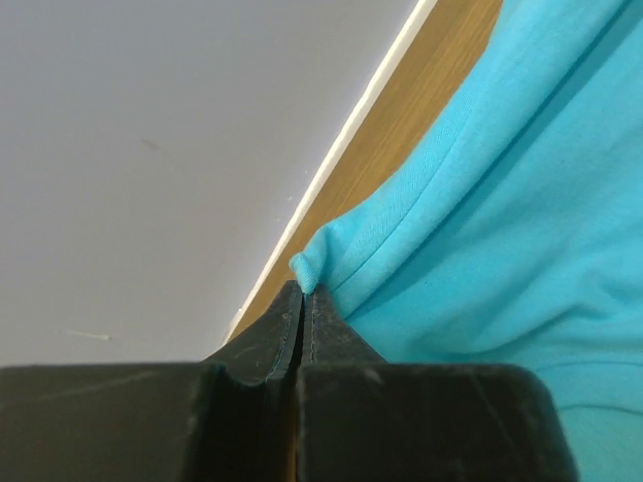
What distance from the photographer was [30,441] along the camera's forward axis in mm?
30

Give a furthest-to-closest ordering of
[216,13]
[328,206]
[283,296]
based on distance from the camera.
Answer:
[328,206] → [216,13] → [283,296]

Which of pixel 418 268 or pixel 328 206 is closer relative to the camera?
pixel 418 268

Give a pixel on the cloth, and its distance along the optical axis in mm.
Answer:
(528, 198), 165 mm

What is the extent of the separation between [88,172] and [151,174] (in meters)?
0.041

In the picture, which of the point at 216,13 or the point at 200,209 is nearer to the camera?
the point at 216,13

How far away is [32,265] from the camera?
0.987 ft

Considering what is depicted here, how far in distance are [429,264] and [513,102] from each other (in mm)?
77

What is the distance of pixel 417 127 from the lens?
265 millimetres

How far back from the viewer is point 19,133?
25.3cm

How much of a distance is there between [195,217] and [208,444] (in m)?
0.309

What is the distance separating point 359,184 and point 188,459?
0.894 feet

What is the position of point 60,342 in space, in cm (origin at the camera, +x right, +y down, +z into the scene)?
(-22.6, 8.8, 34.5)

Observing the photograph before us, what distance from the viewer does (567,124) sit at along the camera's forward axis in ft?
0.536

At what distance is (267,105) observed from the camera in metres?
0.304

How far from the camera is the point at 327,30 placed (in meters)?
0.292

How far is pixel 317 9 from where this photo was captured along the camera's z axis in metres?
0.282

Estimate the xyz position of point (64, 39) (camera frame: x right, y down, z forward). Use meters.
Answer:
(-0.151, -0.118, 0.237)
